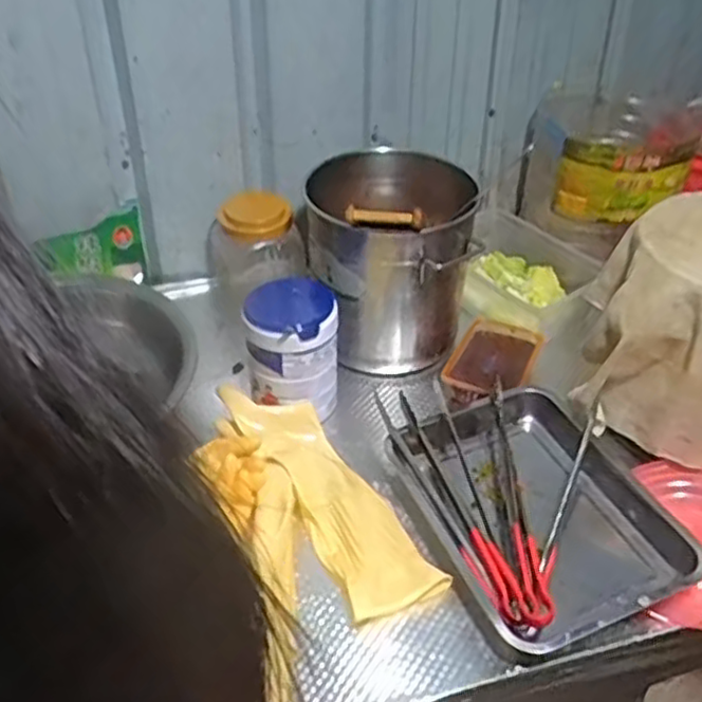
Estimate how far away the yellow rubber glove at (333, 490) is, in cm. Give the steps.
Opposite edges: (218, 390), (399, 612)
Physical span ≈ 35.7 cm
Apparent span = √((399 − 218)² + (612 − 390)²) = 286 px
Focal length ≈ 750 px
Distance = focal length × physical span ÷ apparent span = 750 × 35.7 ÷ 286 = 93.6 cm
